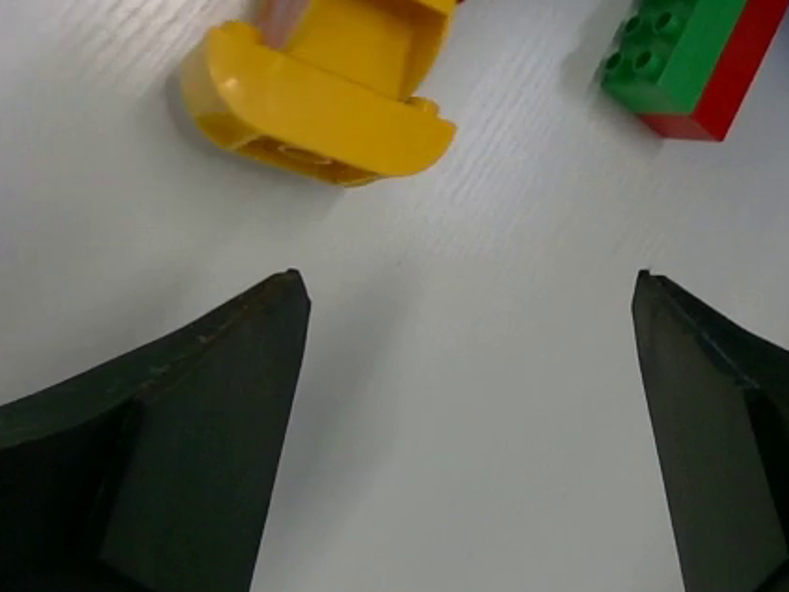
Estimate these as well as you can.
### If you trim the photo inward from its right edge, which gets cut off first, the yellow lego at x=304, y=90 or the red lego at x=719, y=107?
the red lego

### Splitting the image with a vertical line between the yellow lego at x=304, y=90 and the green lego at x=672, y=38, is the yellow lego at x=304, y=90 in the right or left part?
left

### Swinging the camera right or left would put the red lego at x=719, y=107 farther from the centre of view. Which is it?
left

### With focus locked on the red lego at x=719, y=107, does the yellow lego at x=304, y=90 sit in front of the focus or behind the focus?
in front of the focus

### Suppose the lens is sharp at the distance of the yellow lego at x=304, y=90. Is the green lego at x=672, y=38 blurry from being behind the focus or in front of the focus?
behind the focus

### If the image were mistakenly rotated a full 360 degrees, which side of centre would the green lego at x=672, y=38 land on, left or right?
right

